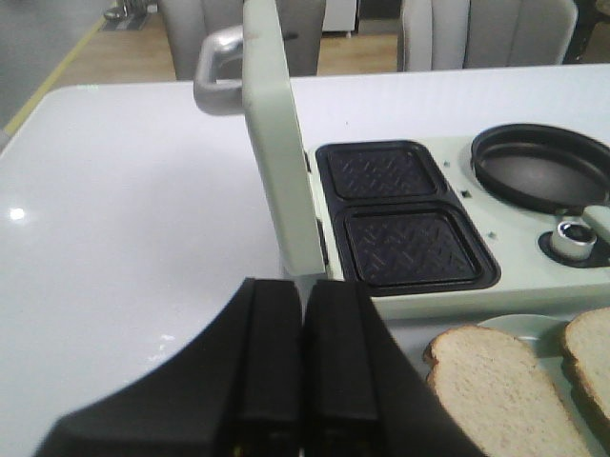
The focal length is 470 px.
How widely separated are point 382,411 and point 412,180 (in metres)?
0.473

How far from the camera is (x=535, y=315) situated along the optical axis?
1.378 feet

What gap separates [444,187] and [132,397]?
48.0 centimetres

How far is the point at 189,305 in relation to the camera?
0.462 metres

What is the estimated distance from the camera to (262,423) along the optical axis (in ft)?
0.235

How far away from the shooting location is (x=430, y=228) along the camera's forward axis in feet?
1.531

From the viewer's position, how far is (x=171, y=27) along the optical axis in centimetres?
142.4

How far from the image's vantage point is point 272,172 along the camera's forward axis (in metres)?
0.299

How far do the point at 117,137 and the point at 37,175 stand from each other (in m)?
0.129

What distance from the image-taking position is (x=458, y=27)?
1336mm

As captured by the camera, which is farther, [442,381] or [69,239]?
[69,239]

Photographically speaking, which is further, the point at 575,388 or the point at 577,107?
the point at 577,107

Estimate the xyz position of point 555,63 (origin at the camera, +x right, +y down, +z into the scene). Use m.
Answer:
(0.684, -0.396, 1.293)

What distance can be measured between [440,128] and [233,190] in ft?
1.152

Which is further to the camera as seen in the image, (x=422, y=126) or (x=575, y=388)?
(x=422, y=126)

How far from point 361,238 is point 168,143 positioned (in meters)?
0.388

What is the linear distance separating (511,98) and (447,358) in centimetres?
60.6

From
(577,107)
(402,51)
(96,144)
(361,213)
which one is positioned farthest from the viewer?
(402,51)

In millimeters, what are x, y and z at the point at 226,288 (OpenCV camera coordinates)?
(-82, 83, 480)

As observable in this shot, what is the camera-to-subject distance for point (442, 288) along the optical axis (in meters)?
0.398

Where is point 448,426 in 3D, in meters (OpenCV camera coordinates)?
(0.021, 0.032, 0.069)

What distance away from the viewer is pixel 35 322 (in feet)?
1.461

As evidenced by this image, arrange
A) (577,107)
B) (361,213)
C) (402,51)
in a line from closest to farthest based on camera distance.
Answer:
(361,213), (577,107), (402,51)
